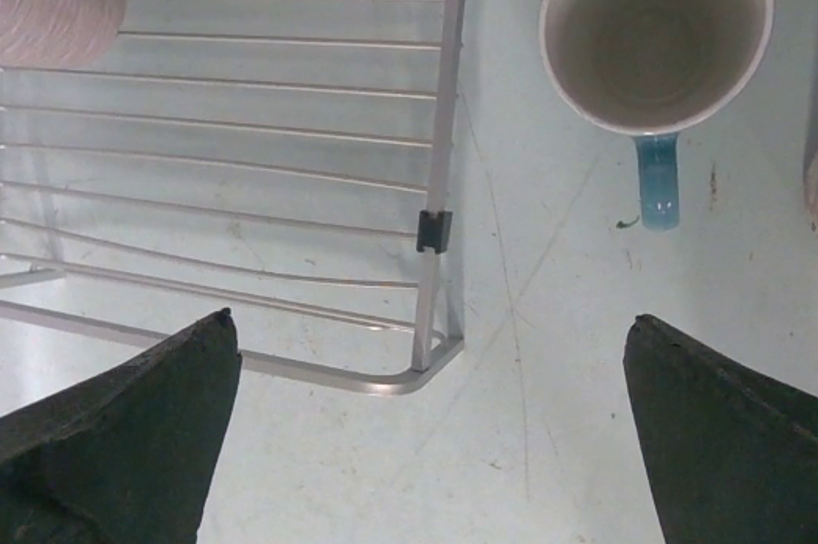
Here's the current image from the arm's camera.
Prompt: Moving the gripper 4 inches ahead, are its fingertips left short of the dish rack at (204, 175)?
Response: yes

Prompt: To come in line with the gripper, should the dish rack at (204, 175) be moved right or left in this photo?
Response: right

